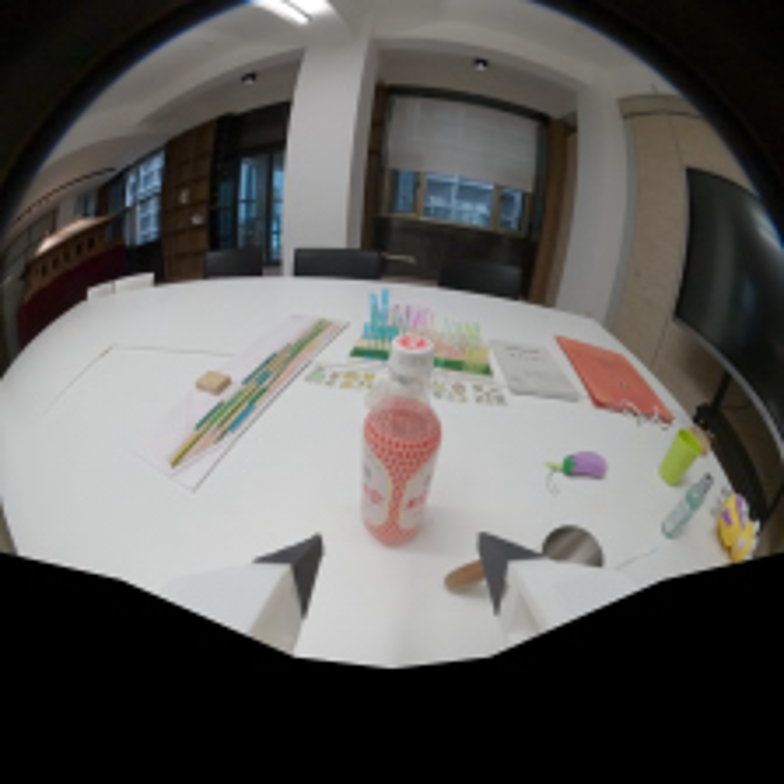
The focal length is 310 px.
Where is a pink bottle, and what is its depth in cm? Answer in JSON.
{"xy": [400, 432], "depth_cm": 22.2}
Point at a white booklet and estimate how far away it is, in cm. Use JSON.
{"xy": [526, 369], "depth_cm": 64.9}
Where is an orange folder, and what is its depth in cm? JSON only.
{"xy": [610, 379], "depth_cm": 65.7}
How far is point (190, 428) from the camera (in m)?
0.415
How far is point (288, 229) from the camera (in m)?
2.407
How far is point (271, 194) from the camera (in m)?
4.198
